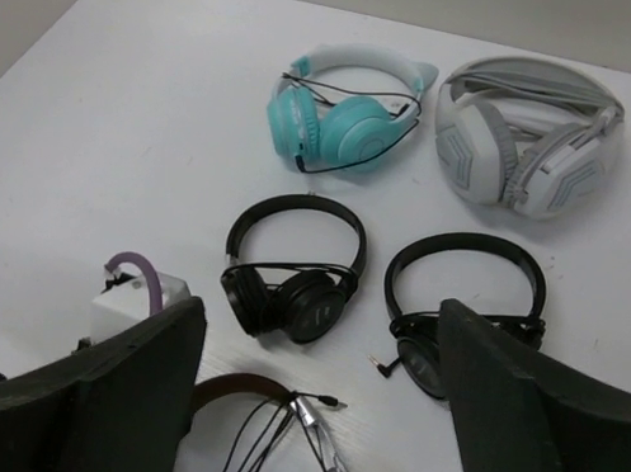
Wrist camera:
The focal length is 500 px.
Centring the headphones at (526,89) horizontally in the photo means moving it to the left.
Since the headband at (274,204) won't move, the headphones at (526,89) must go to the left in the image to meet it.
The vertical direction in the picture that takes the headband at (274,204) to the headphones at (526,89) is up.
